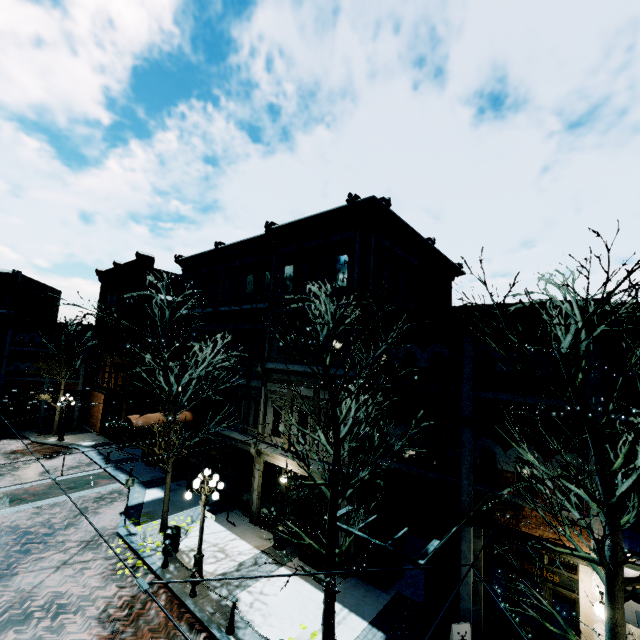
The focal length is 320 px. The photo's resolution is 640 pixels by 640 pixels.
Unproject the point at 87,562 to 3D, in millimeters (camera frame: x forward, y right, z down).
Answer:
(11789, -8565, 8934)

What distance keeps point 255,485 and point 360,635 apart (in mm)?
7362

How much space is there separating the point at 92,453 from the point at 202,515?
17.4 meters

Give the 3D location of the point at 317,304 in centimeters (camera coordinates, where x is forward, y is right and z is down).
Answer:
(952, -7, -46)

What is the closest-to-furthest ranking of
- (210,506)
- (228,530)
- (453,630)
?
(453,630) → (228,530) → (210,506)

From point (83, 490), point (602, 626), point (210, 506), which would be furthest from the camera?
point (83, 490)

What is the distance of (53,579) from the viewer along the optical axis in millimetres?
10844

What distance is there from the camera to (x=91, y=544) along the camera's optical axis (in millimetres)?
12867

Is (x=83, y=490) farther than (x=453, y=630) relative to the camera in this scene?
Yes

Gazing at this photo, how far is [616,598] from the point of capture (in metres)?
5.43

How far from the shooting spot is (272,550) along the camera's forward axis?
511 inches

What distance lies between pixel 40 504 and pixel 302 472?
13.5m

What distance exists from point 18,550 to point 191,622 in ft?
26.8

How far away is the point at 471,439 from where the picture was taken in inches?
384

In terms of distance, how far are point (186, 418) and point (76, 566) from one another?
751 cm

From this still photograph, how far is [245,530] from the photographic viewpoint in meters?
14.3

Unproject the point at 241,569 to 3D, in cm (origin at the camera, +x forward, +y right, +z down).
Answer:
(1172, -287, 914)

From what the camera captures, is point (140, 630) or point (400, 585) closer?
point (140, 630)

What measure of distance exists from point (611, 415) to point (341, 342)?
9.01m

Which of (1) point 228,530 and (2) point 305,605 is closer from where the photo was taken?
(2) point 305,605

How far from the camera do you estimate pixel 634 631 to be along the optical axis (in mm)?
8625

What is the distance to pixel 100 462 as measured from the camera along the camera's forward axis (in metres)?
21.4

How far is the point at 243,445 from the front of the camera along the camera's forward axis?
16.3 meters
